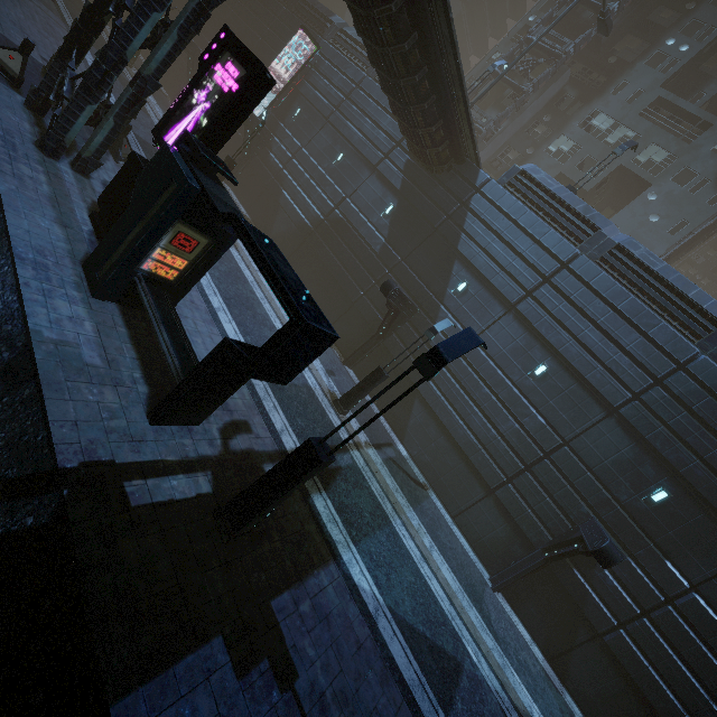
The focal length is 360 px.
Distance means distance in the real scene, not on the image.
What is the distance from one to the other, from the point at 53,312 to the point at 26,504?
3.71 m

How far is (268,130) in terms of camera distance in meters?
25.4

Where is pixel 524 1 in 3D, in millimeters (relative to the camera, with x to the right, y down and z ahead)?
(21463, -46033, 46250)

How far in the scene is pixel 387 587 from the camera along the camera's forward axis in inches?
363

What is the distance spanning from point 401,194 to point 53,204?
641 inches

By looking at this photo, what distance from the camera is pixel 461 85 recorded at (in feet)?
48.2

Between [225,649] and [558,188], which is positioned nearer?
[225,649]

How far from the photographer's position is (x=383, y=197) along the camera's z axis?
69.5 ft

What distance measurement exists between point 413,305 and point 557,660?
51.7 feet

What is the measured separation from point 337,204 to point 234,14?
23.5 metres

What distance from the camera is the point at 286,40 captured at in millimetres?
27234

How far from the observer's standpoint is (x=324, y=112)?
952 inches

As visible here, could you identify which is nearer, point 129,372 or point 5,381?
point 5,381

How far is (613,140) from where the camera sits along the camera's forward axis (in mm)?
29391

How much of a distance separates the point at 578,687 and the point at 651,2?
4740 centimetres

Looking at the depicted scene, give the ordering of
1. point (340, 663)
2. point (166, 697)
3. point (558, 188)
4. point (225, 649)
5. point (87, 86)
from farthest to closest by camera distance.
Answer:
point (558, 188), point (87, 86), point (340, 663), point (225, 649), point (166, 697)

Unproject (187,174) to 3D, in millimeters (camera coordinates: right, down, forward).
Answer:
(-3526, -3803, 7398)

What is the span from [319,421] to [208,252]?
6570 mm

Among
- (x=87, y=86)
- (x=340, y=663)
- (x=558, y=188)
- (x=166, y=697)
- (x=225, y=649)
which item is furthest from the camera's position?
(x=558, y=188)

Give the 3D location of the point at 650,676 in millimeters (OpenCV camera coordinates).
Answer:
(10278, 11185, 12625)

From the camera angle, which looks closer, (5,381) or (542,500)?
(5,381)

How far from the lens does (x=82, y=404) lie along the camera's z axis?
6.05 m

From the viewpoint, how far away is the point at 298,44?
26.5 m
